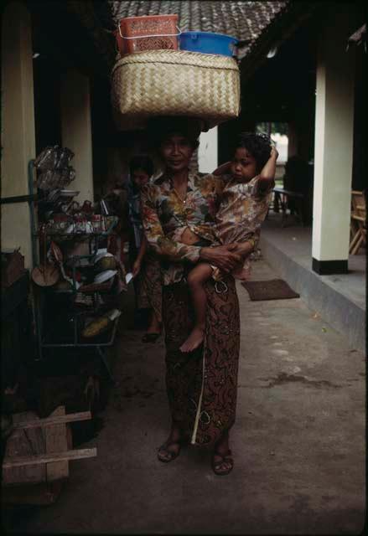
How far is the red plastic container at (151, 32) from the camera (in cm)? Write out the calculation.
Opposite edges: (116, 37), (178, 30)
True size ≈ 33.3 cm
Apparent size = √((178 − 116)² + (37 − 30)²) = 62 px
Focal length ≈ 580 px
Depth = focal length × true size ÷ apparent size = 580 × 33.3 ÷ 62 = 311.5 cm
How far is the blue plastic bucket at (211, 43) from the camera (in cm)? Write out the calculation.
Opposite edges: (178, 38), (236, 46)
True size ≈ 31.4 cm
Apparent size = √((236 − 178)² + (46 − 38)²) = 59 px
Depth = focal length × true size ÷ apparent size = 580 × 31.4 ÷ 59 = 308.7 cm
